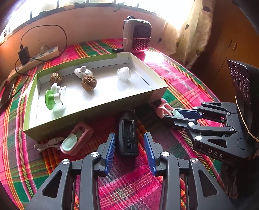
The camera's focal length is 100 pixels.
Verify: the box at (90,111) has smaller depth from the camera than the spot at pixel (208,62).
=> yes
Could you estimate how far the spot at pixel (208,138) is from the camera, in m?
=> It's about 0.082 m away.
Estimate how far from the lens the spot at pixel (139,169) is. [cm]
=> Around 11.1 cm.
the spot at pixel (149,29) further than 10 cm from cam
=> yes
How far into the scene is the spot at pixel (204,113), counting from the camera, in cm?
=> 13.1 cm from the camera.
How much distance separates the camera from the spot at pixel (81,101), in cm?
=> Looks like 15.6 cm.
